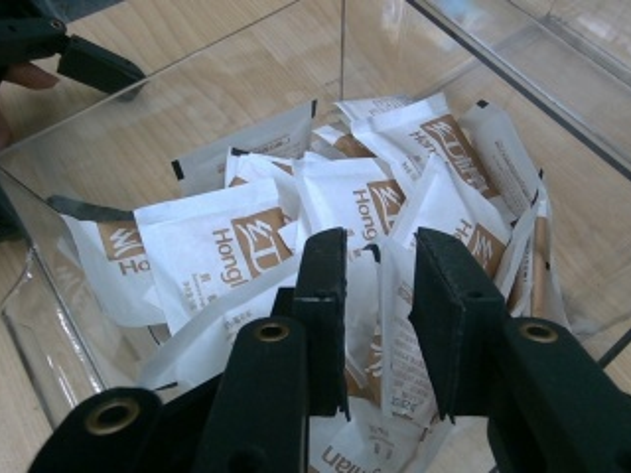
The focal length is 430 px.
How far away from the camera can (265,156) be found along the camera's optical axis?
179 millimetres

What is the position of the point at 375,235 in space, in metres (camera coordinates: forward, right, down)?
(0.153, 0.022, 0.000)

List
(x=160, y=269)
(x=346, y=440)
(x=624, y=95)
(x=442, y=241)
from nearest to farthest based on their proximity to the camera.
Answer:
(x=442, y=241)
(x=346, y=440)
(x=160, y=269)
(x=624, y=95)

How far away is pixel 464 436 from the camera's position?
0.579ft

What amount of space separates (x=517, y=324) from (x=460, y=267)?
0.055 ft

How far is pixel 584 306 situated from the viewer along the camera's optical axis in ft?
0.642

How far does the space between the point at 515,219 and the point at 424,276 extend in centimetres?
9.6

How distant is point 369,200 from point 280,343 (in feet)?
0.326

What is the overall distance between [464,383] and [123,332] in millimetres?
112

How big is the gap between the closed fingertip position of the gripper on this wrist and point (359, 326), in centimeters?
2.5

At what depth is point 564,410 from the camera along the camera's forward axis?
0.051 meters

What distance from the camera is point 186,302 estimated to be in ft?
0.459

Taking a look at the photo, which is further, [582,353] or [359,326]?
[359,326]

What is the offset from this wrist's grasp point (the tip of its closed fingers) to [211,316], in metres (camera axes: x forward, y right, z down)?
(0.014, -0.046, 0.017)

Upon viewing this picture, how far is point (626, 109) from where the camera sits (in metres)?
0.251

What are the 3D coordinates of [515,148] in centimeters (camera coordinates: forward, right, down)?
(14.9, 7.2, -3.2)

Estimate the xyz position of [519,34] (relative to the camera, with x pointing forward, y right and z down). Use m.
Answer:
(0.283, 0.140, -0.139)

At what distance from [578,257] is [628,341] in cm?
4.5

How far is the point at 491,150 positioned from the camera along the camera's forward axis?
6.52 inches

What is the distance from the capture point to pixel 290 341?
0.067 m

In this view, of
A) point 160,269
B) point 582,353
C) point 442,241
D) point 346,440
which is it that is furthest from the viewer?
point 160,269

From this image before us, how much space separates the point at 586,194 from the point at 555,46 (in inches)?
4.63

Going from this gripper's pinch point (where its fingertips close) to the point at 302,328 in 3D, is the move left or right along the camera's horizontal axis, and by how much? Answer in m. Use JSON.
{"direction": "left", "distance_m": 0.019}

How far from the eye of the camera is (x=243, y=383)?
59 millimetres

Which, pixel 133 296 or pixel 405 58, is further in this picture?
pixel 405 58

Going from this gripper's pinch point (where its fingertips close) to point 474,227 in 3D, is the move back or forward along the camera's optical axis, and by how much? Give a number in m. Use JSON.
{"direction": "forward", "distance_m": 0.043}

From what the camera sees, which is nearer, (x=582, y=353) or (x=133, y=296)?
(x=582, y=353)
